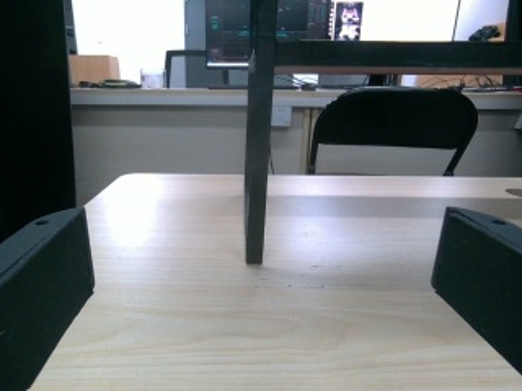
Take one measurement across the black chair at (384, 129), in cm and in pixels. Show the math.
Actual size ≈ 42.9 cm
Endpoints: (314, 129), (476, 131)
Size in the image = √((476 - 314)² + (131 - 129)²) = 162 px
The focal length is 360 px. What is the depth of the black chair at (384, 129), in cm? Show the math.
Depth = focal length · actual size / size in the image = 360 · 42.9 / 162 = 95.3 cm
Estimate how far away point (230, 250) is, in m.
0.294
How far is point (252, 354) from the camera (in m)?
0.182
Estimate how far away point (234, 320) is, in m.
0.208
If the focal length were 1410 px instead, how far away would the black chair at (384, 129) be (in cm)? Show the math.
Depth = focal length · actual size / size in the image = 1410 · 42.9 / 162 = 373.4 cm
